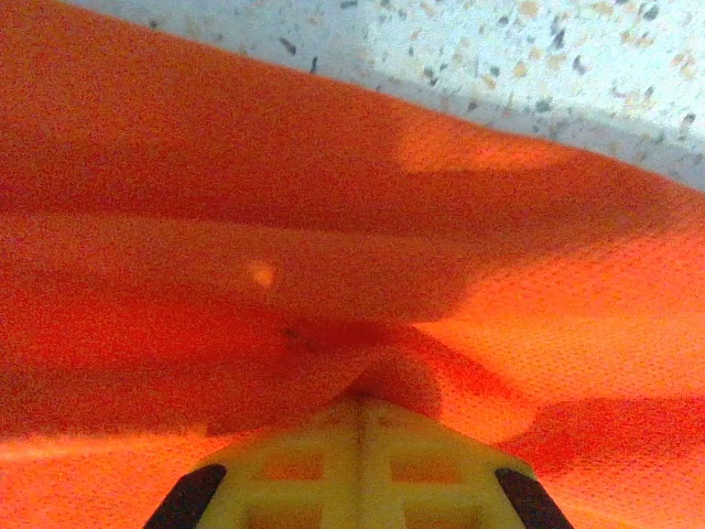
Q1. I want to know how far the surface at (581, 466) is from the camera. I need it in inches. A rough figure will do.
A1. 4

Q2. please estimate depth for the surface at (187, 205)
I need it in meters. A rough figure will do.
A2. 0.08

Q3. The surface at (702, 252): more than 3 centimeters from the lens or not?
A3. Yes

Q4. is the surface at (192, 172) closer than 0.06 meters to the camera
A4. No

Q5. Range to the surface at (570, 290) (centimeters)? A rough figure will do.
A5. 8

